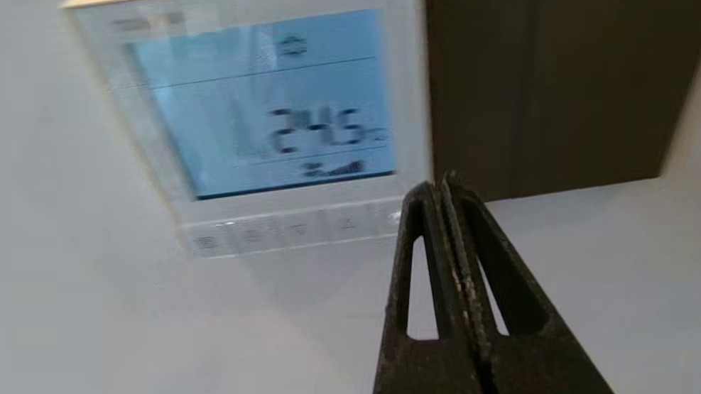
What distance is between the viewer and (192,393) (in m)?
0.237

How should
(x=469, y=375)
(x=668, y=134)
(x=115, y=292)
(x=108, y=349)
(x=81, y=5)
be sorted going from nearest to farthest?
(x=469, y=375), (x=81, y=5), (x=668, y=134), (x=115, y=292), (x=108, y=349)

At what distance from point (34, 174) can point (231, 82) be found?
8.6 centimetres

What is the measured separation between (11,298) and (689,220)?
0.282 m

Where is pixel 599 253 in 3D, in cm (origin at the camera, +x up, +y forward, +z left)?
(-2.4, 18.7, -10.7)

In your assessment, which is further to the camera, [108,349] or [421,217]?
[108,349]

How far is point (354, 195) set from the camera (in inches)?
5.85

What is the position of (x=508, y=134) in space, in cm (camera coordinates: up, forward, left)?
(2.0, 14.4, -5.1)

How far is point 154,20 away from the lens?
0.116m

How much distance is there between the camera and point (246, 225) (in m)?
0.156

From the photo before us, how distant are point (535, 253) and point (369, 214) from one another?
3.16 inches

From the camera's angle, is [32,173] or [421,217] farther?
[32,173]

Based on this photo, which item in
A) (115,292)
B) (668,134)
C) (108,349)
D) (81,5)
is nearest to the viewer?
(81,5)

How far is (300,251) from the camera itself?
0.184 m

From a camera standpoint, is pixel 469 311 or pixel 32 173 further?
pixel 32 173

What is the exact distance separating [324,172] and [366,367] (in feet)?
0.409

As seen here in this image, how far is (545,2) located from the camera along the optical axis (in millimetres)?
120

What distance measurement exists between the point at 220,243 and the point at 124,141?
0.149 ft

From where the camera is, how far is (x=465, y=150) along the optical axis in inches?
5.79

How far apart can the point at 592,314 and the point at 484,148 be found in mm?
119

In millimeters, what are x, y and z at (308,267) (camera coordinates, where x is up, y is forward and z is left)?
(-29, 190, 17)

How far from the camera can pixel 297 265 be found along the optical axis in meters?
0.189

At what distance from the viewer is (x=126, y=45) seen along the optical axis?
0.392ft
